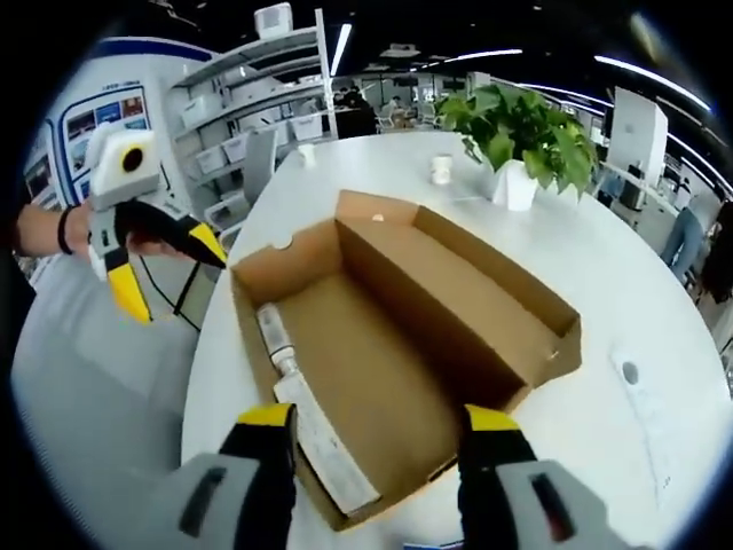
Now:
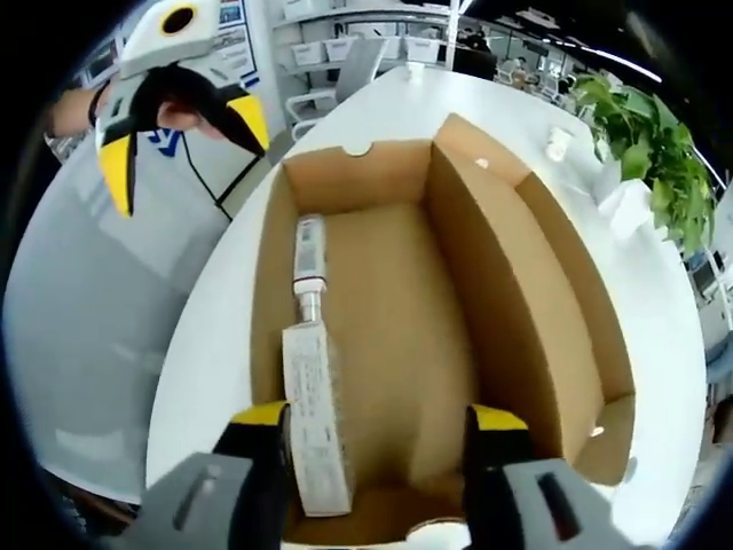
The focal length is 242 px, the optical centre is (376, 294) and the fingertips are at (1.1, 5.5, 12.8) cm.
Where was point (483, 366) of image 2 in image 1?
[442, 364]
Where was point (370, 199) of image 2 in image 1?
[305, 278]
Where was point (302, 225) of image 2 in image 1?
[261, 313]
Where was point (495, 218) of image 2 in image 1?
[400, 259]
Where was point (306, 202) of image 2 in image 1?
[258, 295]
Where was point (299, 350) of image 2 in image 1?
[289, 393]
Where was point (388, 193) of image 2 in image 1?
[317, 269]
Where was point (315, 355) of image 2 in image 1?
[302, 393]
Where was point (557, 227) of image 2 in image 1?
[455, 238]
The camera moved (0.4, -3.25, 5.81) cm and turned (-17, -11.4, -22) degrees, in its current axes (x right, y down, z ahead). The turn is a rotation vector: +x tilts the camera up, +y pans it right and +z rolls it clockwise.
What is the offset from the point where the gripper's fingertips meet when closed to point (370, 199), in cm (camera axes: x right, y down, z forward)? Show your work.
Same point in image 1: (305, 278)
Lens distortion: too large to triangulate
Estimated depth ~ 25.7 cm
Right of the camera ~ -0.6 cm
Down from the camera ~ -10.6 cm
Offset = (right, down, depth) - fingertips = (-0.6, -10.6, 25.7) - (1.1, 5.5, 12.8) = (-1.7, -16.1, 12.9) cm
Would the fingertips close on that exact spot? no
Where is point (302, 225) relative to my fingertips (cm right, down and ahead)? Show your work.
Same point in image 1: (261, 313)
Lens distortion: too large to triangulate
Estimated depth ~ 22.5 cm
Right of the camera ~ -7.3 cm
Down from the camera ~ -6.9 cm
Offset = (right, down, depth) - fingertips = (-7.3, -6.9, 22.5) - (1.1, 5.5, 12.8) = (-8.4, -12.4, 9.7) cm
Would the fingertips close on that exact spot? no
